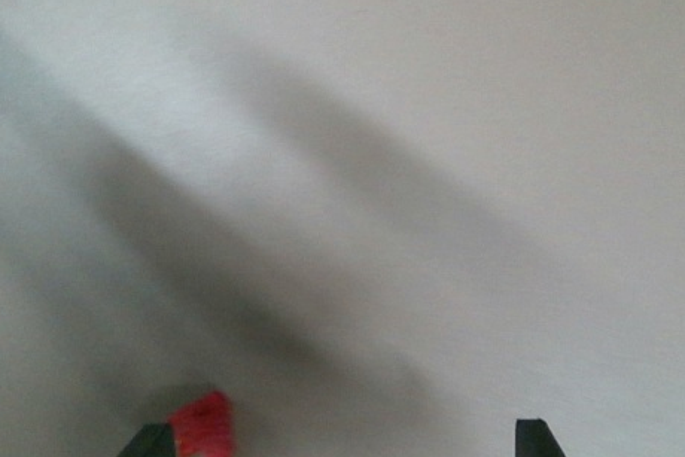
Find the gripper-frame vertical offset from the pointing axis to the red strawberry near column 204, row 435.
3.2cm down
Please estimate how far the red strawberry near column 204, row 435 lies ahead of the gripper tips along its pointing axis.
about 6.1cm
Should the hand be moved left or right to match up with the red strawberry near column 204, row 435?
left
